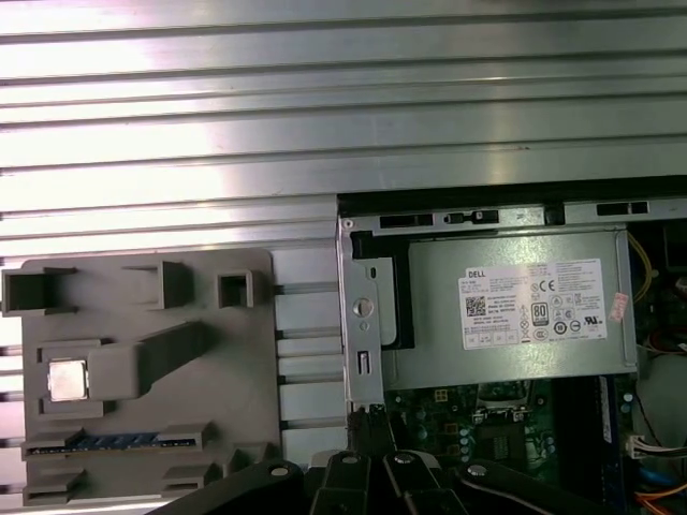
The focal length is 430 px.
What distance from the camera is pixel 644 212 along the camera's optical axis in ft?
0.710

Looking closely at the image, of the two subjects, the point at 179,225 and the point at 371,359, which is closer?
the point at 371,359

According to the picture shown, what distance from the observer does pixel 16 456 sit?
36.8 cm

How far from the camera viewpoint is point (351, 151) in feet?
1.262

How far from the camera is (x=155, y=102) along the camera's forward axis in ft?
1.254

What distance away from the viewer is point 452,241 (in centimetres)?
22.2

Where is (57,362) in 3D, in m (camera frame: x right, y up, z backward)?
(-0.240, -0.084, -0.352)

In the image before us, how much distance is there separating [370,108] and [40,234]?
12.54 inches

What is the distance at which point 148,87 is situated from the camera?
0.383 m

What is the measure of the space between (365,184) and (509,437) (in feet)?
0.828

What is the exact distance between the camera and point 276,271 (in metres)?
0.379

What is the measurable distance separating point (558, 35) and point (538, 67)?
0.117 ft

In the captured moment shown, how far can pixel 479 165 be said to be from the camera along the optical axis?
0.387 m

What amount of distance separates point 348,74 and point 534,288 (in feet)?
0.873

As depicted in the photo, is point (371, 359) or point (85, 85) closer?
point (371, 359)

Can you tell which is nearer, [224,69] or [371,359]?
[371,359]

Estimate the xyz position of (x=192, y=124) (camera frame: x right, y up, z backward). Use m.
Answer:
(-0.137, 0.125, -0.382)

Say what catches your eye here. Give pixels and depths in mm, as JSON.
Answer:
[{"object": "cpu", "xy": [68, 380], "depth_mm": 352}]
